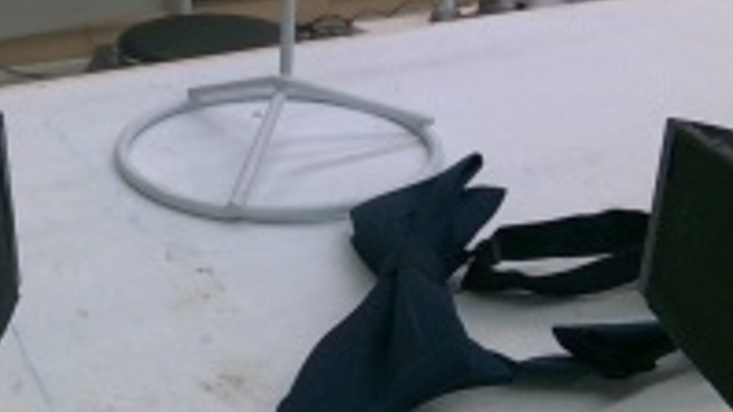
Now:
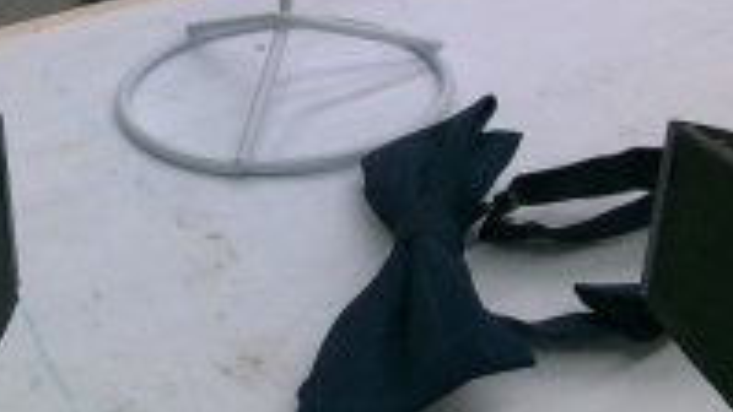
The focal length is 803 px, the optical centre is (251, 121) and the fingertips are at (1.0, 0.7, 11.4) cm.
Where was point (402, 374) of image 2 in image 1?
[382, 387]
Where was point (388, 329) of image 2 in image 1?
[370, 349]
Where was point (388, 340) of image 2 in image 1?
[369, 358]
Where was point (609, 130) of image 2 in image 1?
[590, 203]
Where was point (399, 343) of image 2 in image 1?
[380, 361]
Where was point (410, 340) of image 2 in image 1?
[391, 357]
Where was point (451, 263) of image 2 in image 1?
[434, 290]
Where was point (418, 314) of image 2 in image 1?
[400, 334]
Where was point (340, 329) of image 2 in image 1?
[322, 349]
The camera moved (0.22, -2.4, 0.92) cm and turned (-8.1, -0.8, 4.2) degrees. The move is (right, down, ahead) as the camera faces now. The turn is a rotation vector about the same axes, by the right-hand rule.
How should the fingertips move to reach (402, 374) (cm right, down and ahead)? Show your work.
In image 1: (382, 387)
Lens distortion: small
Corrected for the turn = (382, 387) rotated by (8.1, 0.8, -4.2) degrees = (403, 256)
Disparity in y = 256 − 374 = -118 px
Pixels from centre = 256 − 121 = 135 px
Depth = (focal length × move down − pixels from centre × move ahead) ÷ disparity = (803 × (-2.4) − 135 × 0.92) ÷ (-118) = (-1927.2 − 124.2) ÷ (-118) = -2051.4 ÷ (-118) = 17.4 cm
Right of the camera = (x − centre x) × depth ÷ focal length = (402 − 251) × 17.4 ÷ 803 = 3.3 cm
Down from the camera = (y − centre y) × depth ÷ focal length = (374 − 121) × 17.4 ÷ 803 = 5.5 cm
Offset = (right, down, depth) − fingertips = (3.3, 5.5, 17.4) − (1.0, 0.7, 11.4) = (2.3, 4.8, 6.0) cm
Between the fingers? no
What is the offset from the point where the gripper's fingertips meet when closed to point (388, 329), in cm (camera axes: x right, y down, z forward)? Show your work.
In image 1: (370, 349)
Lens distortion: small
Corrected for the turn = (370, 349) rotated by (8.1, 0.8, -4.2) degrees = (390, 221)
Disparity in y = 221 − 329 = -108 px
Pixels from centre = 221 − 121 = 100 px
Depth = (focal length × move down − pixels from centre × move ahead) ÷ disparity = (803 × (-2.4) − 100 × 0.92) ÷ (-108) = (-1927.2 − 92) ÷ (-108) = -2019.2 ÷ (-108) = 18.7 cm
Right of the camera = (x − centre x) × depth ÷ focal length = (388 − 251) × 18.7 ÷ 803 = 3.2 cm
Down from the camera = (y − centre y) × depth ÷ focal length = (329 − 121) × 18.7 ÷ 803 = 4.8 cm
Offset = (right, down, depth) − fingertips = (3.2, 4.8, 18.7) − (1.0, 0.7, 11.4) = (2.2, 4.1, 7.3) cm
Between the fingers? no
